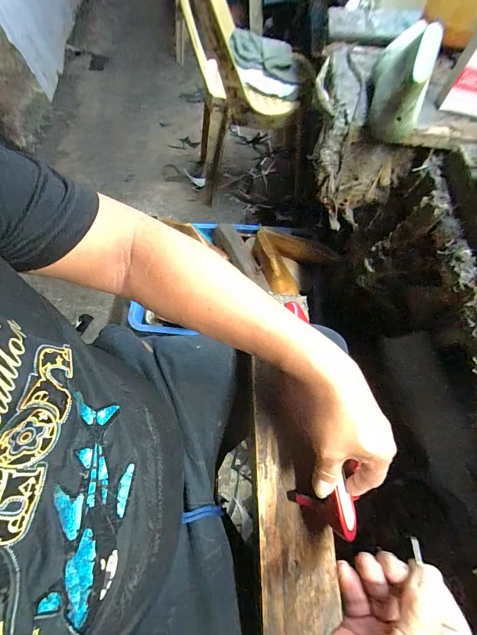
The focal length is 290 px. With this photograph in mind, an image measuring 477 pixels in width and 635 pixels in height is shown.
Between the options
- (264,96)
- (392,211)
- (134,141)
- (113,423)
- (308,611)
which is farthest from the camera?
(134,141)

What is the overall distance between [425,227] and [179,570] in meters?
0.56

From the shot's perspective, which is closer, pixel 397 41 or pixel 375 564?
pixel 375 564

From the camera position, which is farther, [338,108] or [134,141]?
[134,141]

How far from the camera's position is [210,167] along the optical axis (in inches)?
45.48

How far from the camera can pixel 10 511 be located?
186 mm

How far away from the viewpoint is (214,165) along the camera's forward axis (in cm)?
111.3

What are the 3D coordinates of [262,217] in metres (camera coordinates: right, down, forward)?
(0.102, -0.424, 1.242)

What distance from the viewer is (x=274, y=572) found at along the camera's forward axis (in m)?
0.32

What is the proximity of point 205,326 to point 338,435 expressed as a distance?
0.508ft

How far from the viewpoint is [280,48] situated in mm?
921

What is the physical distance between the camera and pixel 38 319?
21.4 cm

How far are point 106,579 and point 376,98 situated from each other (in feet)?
1.94

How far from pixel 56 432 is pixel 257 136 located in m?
1.50

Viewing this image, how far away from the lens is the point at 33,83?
4.202 feet

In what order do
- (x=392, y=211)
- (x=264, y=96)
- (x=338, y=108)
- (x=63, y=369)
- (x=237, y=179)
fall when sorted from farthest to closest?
(x=237, y=179) → (x=264, y=96) → (x=392, y=211) → (x=338, y=108) → (x=63, y=369)

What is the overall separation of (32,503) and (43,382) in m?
0.08

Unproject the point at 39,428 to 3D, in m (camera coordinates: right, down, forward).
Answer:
(-0.138, 0.077, 0.203)

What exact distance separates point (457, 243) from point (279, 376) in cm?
29.0

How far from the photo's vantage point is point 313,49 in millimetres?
965

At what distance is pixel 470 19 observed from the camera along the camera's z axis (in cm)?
46.1

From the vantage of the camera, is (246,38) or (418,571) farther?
(246,38)

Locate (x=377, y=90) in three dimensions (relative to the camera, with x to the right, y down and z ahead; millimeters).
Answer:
(190, -311, 401)
